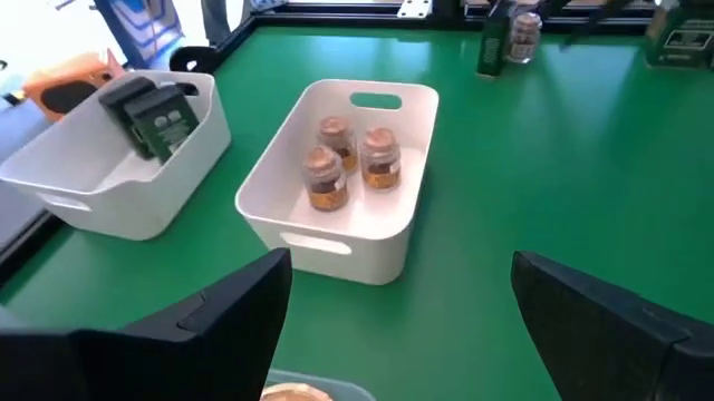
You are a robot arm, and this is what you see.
Q: What is wider in real life, the white tray at 346,243 or the jar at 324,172?
A: white tray
Q: The white tray at 346,243 remains still. In the picture, must the jar travel down or up to get to it?
A: down
Q: To reach the lid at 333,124 in this image, which way should the white tray at 346,243 go vertically?
A: up
